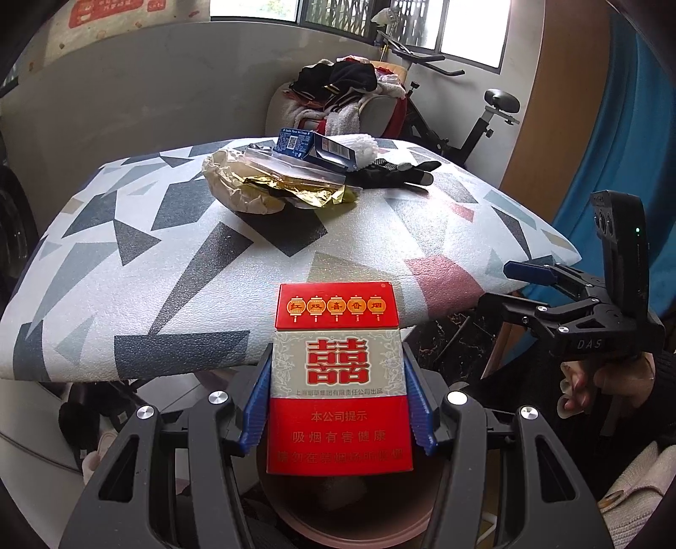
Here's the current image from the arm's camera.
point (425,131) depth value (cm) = 129.8
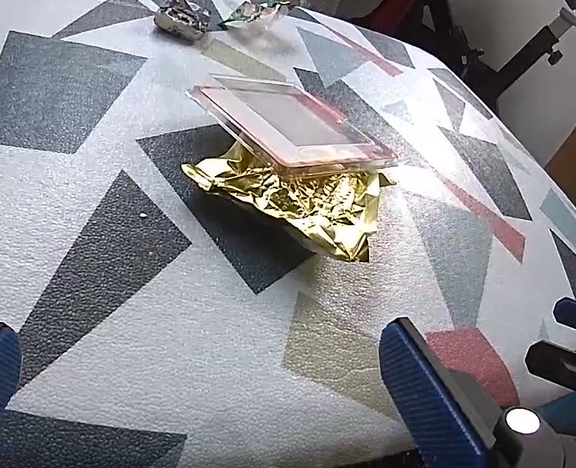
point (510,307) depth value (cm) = 34.6
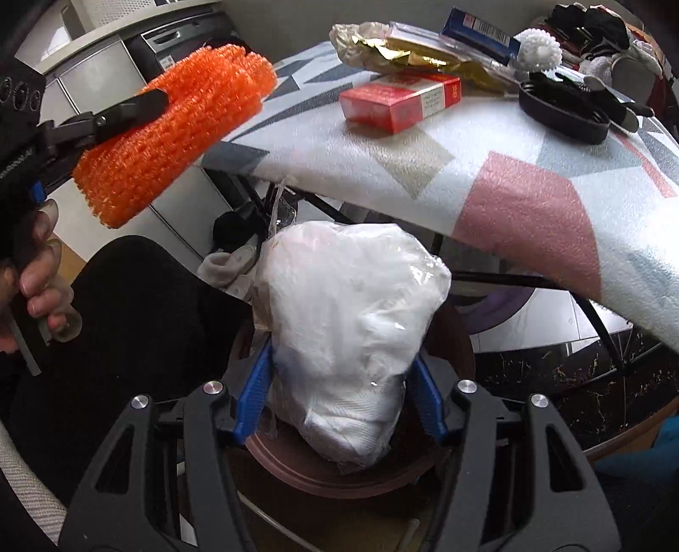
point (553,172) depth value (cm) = 10.7
